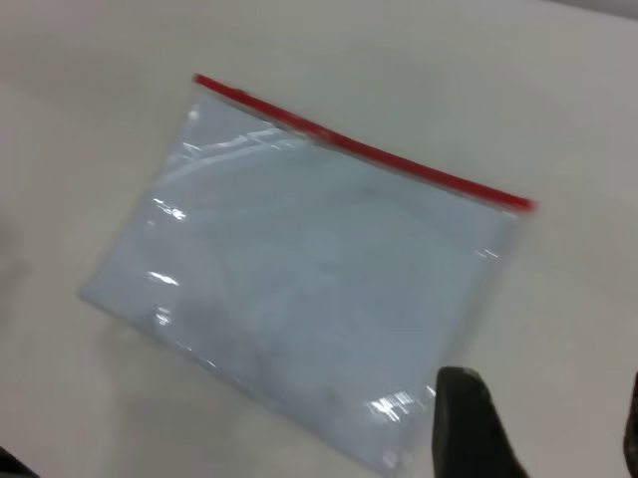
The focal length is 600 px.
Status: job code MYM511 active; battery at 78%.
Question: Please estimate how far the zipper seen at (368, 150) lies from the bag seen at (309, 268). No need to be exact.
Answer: Estimated: 116mm.

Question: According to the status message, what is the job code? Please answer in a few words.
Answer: MYM511

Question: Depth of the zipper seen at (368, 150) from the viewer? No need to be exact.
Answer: It's roughly 522mm from the lens.

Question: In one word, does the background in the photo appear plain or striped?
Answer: Plain

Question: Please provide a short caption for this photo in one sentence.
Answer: A clear plastic bag with a red zip closure lies flat on a pale surface.

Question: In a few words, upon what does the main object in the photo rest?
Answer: On a pale, flat surface

